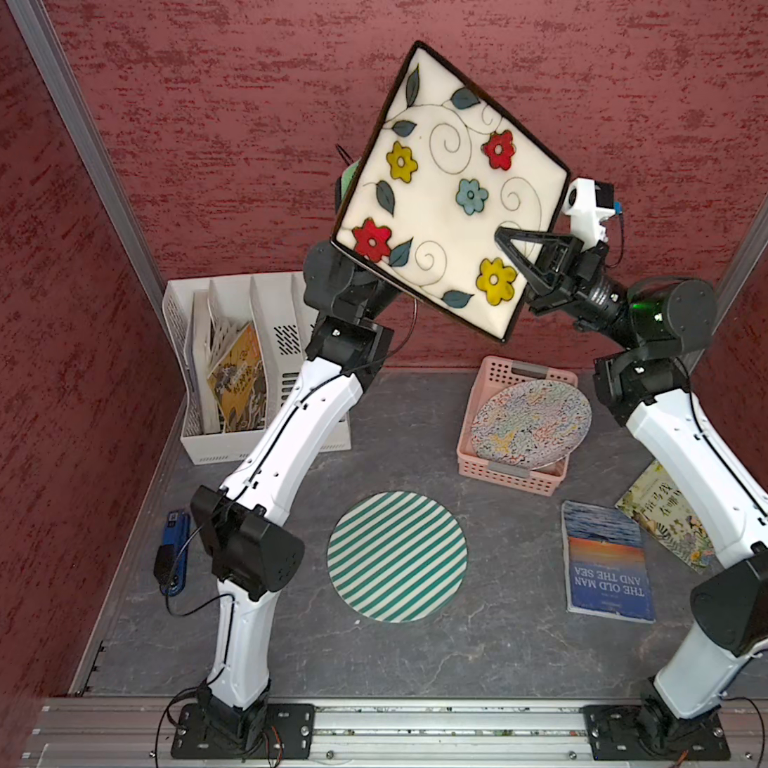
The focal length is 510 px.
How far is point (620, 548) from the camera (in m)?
0.944
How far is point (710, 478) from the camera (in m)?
0.493
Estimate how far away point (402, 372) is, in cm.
124.6
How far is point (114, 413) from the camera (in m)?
0.948
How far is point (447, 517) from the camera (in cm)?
98.0
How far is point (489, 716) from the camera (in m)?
0.779
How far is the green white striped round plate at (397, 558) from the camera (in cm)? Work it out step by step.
Real span ≈ 25.3 cm
Endpoints: (397, 490), (397, 625)
Span in the image = 625 - 490 = 135 px
Depth = focal length × real span / span in the image = 510 × 25.3 / 135 = 95.6 cm
